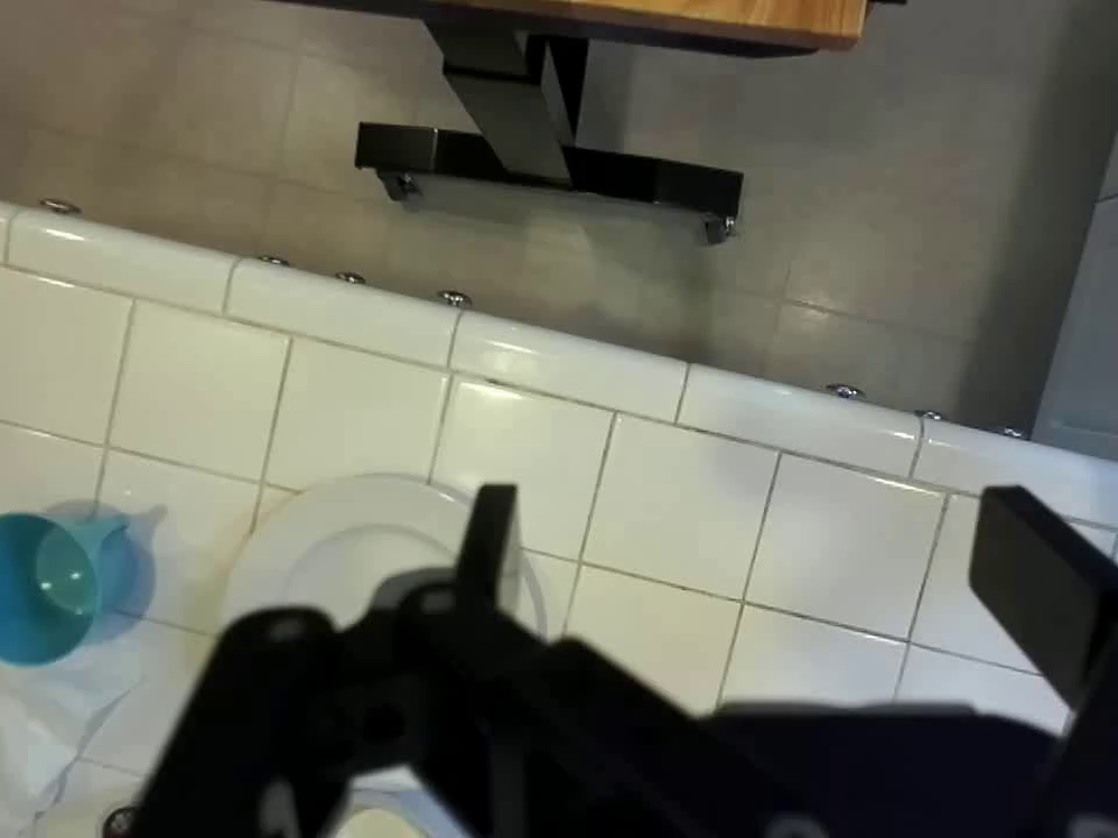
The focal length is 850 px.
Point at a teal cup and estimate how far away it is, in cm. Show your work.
Pixel: (18, 582)
Endpoints: (33, 665), (36, 515)
Size in pixels = √((36 − 33)² + (665 − 515)²) = 150 px
True size ≈ 9.5 cm
Distance from the camera = focal length × true size ÷ size in pixels = 850 × 9.5 ÷ 150 = 53.8 cm
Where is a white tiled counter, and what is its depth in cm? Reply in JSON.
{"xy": [202, 384], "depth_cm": 57.9}
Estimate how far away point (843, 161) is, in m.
1.45
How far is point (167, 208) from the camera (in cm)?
154.9
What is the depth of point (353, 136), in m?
1.52
